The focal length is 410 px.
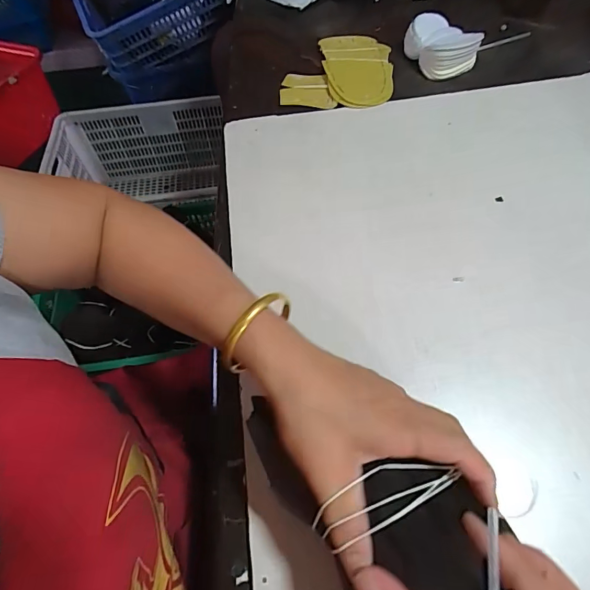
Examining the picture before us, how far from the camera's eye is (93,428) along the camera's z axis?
0.22 meters

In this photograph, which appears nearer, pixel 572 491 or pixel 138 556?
pixel 138 556

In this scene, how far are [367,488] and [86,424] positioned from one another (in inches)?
5.97

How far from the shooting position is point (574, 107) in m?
0.52

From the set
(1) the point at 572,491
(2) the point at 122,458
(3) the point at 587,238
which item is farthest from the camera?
(3) the point at 587,238

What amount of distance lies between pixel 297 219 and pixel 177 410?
25.1cm

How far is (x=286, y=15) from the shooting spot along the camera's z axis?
69.2cm

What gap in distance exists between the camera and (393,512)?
229 mm

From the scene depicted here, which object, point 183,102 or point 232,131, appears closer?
point 232,131

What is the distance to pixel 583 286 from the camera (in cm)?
40.0

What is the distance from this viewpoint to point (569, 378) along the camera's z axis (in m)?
0.36

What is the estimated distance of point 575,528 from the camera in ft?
1.03

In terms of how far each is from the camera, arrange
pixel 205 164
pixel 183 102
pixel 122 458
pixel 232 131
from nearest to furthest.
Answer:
pixel 122 458 → pixel 232 131 → pixel 183 102 → pixel 205 164

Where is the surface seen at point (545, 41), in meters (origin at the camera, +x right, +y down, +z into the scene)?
(0.403, -0.409, 0.603)

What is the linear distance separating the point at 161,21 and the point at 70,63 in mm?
887

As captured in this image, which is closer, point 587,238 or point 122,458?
point 122,458

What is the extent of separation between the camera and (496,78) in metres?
0.55

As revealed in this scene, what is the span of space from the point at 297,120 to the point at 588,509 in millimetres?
496

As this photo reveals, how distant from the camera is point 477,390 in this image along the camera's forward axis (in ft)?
1.18

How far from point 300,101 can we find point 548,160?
332 mm

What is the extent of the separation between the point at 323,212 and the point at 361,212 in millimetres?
43

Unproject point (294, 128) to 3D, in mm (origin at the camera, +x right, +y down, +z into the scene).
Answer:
(-1, -224, 521)

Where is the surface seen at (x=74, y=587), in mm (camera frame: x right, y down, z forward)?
(-91, 118, 185)
